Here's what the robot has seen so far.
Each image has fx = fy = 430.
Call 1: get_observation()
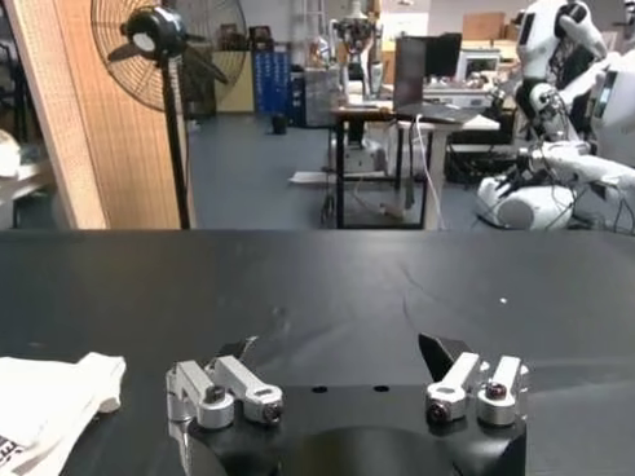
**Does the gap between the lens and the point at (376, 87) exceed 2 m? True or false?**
True

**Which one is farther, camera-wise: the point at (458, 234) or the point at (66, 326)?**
As for the point at (458, 234) and the point at (66, 326), the farther away is the point at (458, 234).

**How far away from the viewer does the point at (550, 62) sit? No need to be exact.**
Measured from the camera, the point at (550, 62) is 2.5 m away.

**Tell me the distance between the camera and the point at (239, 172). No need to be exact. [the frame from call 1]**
The camera depth at the point at (239, 172) is 3.9 m.

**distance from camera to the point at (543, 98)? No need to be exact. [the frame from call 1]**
The point at (543, 98) has a depth from the camera of 2.2 m.

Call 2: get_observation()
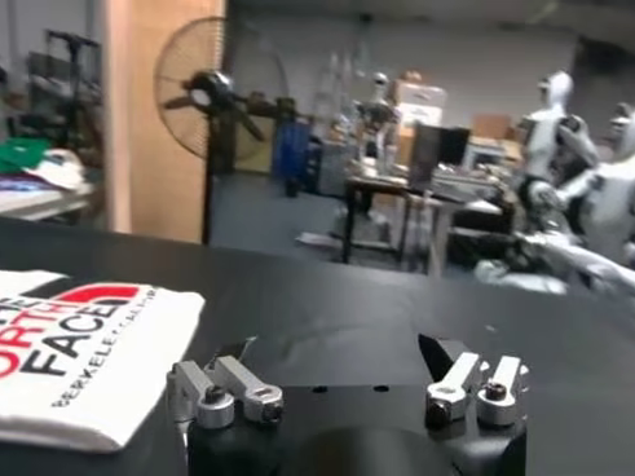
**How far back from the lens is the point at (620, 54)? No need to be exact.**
The estimated depth of the point at (620, 54) from the camera is 6.5 m.

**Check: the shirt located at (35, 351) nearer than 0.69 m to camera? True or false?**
True

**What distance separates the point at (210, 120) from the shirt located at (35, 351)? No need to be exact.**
Taking depth into account, the point at (210, 120) and the shirt located at (35, 351) are 1.3 m apart.

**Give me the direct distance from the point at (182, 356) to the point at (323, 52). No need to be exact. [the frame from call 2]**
The 3D distance between the point at (182, 356) and the point at (323, 52) comes to 7.3 m.

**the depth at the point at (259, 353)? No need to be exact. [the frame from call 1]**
The point at (259, 353) is at a depth of 0.4 m.

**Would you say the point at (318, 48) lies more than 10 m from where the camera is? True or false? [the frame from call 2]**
False

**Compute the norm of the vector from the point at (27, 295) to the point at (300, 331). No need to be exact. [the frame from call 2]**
The distance separating the point at (27, 295) and the point at (300, 331) is roughly 0.3 m.

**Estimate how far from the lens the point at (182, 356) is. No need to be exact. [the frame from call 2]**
The photo places the point at (182, 356) at a depth of 0.4 m.

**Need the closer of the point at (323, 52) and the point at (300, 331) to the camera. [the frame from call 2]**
The nearer to the camera, of the point at (323, 52) and the point at (300, 331), is the point at (300, 331).

